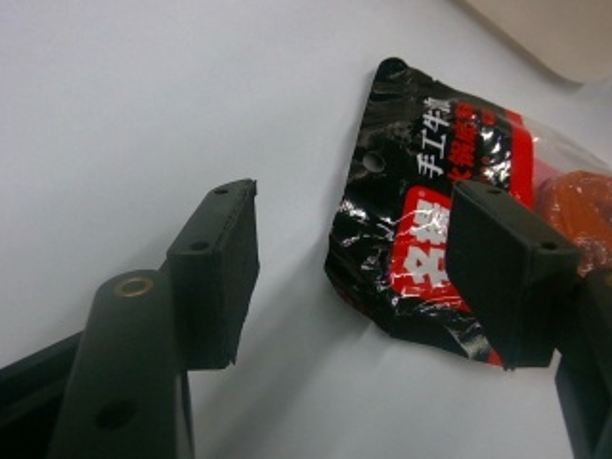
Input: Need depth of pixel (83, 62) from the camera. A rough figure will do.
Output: 6 inches.
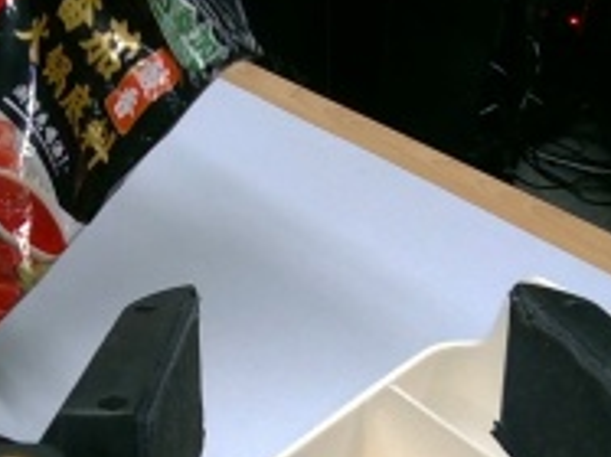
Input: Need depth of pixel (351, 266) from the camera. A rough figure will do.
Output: 17 inches.
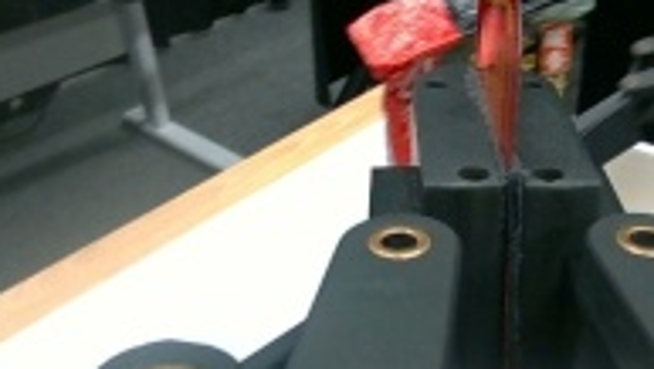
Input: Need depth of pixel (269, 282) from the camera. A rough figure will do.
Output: 21 inches.
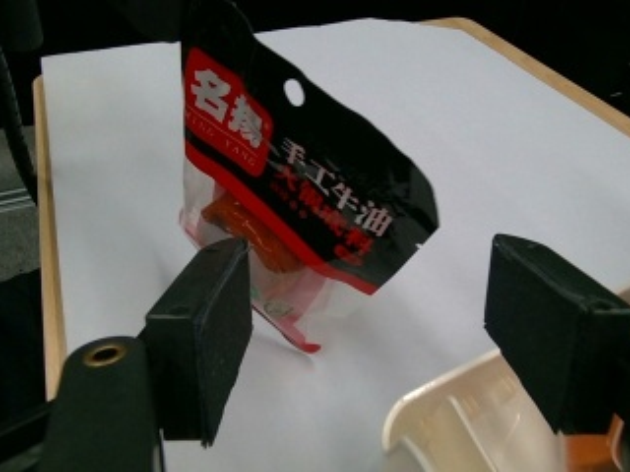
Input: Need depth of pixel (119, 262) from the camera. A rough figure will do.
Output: 11 inches.
